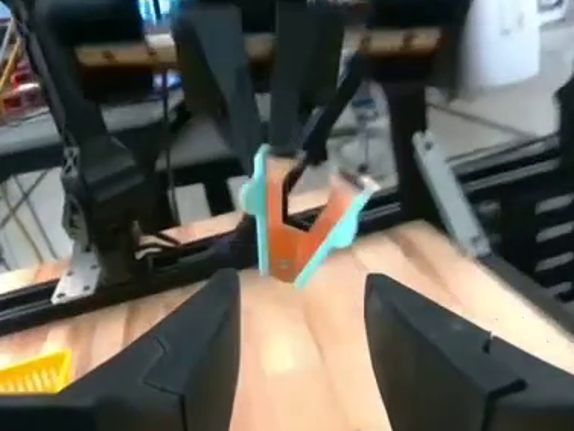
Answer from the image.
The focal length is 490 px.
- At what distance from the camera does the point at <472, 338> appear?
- Approximately 3.0 inches.
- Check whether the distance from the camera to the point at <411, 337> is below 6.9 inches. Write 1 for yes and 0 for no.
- 1
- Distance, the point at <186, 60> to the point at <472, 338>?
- Approximately 7.0 inches.
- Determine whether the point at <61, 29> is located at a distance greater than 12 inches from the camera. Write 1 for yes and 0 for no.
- 0
